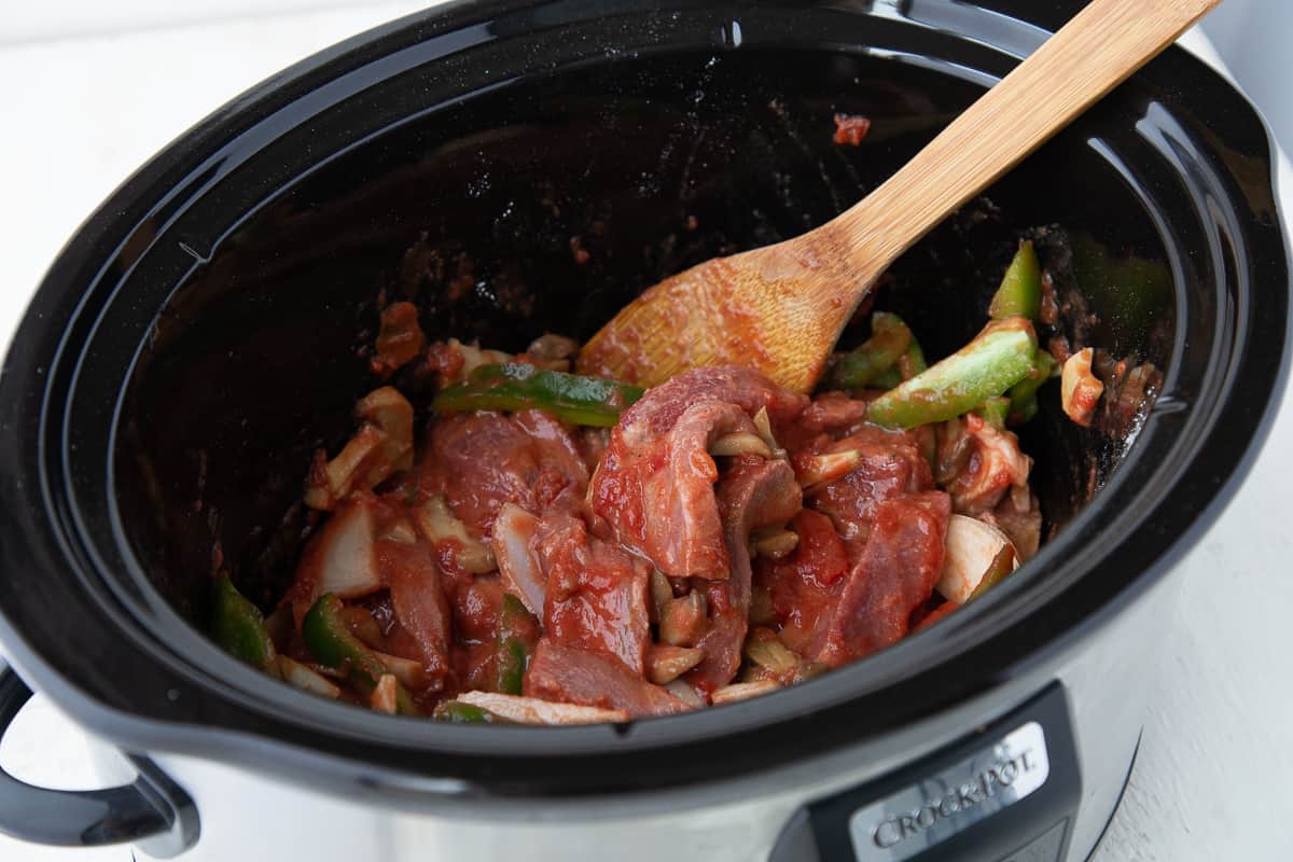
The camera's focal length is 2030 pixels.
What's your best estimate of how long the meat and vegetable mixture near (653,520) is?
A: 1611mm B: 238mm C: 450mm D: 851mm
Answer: B
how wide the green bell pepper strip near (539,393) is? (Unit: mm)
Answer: 11mm.
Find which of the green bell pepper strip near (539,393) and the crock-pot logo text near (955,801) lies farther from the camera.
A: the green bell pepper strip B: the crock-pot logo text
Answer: A
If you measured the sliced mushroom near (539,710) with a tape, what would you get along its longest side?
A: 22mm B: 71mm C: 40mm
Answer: C
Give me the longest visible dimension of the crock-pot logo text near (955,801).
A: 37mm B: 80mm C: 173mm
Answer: A
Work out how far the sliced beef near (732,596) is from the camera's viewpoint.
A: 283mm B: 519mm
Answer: B
